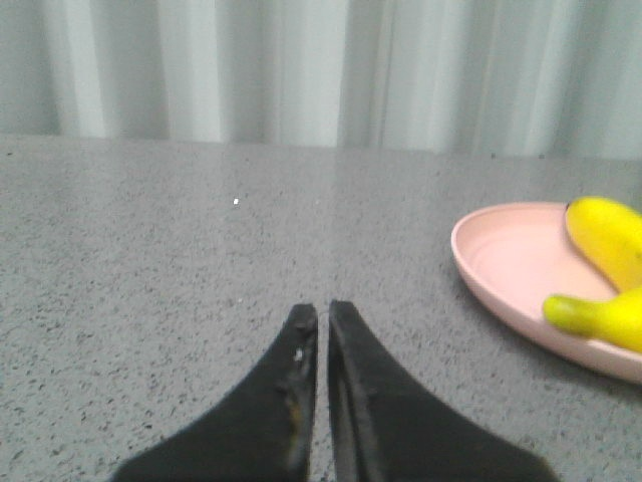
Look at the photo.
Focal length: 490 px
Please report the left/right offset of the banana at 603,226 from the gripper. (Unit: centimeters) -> right by 19.1 cm
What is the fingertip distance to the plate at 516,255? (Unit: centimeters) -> 28.5 cm
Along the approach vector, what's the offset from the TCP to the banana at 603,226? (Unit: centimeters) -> 21.1 cm
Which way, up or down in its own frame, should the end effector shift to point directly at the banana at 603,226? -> down
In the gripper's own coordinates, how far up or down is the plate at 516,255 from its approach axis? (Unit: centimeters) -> down by 7.9 cm
